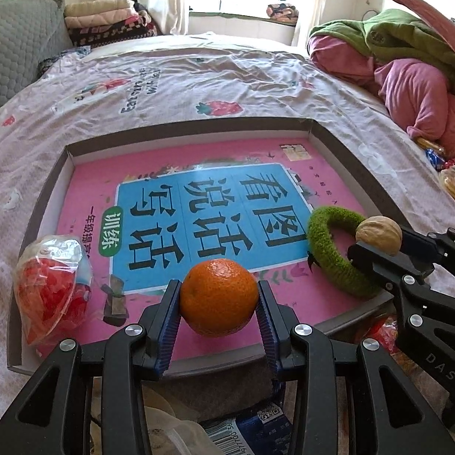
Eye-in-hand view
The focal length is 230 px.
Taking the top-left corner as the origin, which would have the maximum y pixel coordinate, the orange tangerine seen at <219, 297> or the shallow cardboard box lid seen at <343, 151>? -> the orange tangerine
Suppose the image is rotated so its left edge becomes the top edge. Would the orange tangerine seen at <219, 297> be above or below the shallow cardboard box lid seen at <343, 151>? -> above
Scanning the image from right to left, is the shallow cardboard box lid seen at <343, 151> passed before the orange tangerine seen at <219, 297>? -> yes
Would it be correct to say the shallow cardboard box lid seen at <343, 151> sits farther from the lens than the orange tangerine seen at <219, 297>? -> yes
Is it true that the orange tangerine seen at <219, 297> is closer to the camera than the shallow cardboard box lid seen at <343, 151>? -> yes
